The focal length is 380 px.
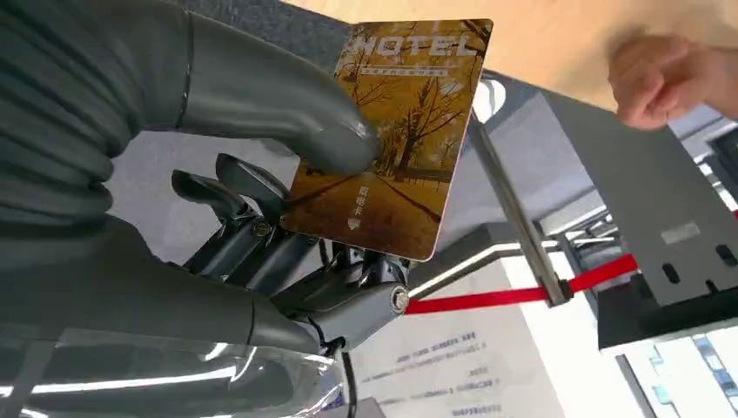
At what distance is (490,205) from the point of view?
265.0 centimetres

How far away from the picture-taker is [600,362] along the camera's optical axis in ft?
8.261

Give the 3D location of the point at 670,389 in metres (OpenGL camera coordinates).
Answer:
(2.281, -1.350, -2.828)

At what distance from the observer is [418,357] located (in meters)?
2.720

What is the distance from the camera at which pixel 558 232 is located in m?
3.131

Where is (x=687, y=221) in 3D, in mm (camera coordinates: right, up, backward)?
(665, -21, -780)

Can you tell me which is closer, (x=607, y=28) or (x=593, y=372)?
(x=607, y=28)

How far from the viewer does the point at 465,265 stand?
9.517 ft

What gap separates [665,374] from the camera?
9.366 ft

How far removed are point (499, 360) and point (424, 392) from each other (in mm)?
598

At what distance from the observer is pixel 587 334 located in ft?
8.484

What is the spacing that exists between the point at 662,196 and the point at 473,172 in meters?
1.319

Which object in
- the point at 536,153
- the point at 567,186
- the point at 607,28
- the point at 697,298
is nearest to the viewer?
the point at 607,28

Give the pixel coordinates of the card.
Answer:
[396, 139]

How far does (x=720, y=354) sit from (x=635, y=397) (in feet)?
2.661

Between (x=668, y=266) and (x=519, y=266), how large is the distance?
1909 mm

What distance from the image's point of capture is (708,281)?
730 millimetres
